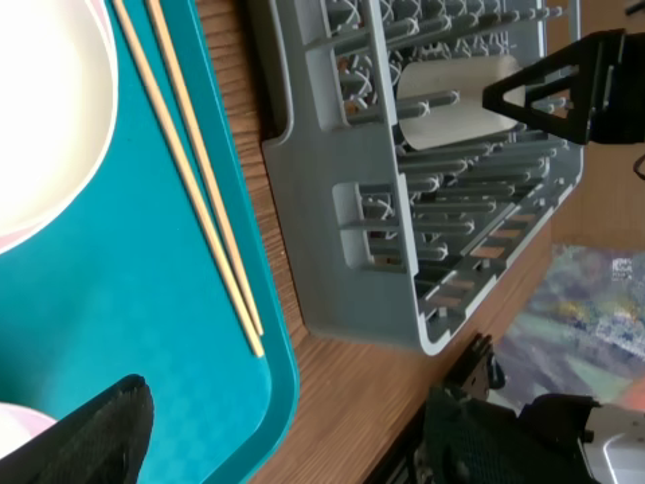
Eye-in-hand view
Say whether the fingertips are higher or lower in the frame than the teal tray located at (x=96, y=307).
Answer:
In the frame, the fingertips appear lower than the teal tray located at (x=96, y=307).
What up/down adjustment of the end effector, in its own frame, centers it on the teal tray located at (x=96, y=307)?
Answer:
Go 60 millimetres down.
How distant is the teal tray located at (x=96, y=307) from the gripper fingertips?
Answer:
170 millimetres from the fingertips.
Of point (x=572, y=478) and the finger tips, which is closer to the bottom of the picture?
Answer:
Point (x=572, y=478) is nearer the bottom of the picture than the finger tips.
